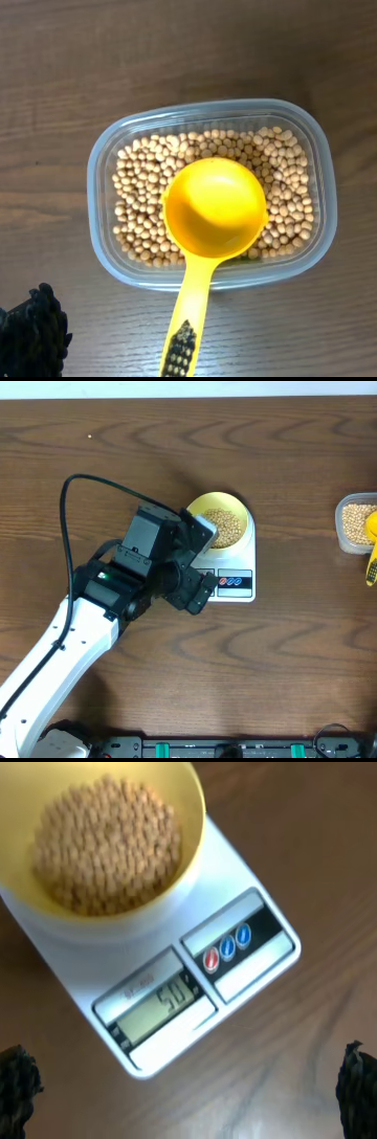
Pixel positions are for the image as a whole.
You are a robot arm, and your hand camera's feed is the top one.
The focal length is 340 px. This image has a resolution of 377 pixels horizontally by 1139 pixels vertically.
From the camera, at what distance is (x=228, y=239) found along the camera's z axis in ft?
0.715

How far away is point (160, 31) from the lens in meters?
0.314

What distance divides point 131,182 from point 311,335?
0.188 meters

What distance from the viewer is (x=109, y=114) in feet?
1.031

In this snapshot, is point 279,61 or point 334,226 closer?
point 334,226

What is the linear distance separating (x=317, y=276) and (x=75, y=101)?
26.3cm

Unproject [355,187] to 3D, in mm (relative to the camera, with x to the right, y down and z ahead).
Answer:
(140, -1, 273)

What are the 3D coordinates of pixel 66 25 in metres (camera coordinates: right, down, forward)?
(-0.114, -0.154, 0.330)

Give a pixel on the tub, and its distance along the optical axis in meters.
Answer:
[321, 179], 0.209 meters

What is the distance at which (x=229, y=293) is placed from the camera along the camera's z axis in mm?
282

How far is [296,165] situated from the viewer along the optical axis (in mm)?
232

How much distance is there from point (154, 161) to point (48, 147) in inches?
4.87

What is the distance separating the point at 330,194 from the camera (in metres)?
0.206

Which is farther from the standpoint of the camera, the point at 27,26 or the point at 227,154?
the point at 27,26

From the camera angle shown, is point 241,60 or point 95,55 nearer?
point 241,60

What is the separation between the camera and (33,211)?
31.8 centimetres

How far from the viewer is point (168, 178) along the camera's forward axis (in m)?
0.251

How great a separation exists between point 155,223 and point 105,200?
3.8cm
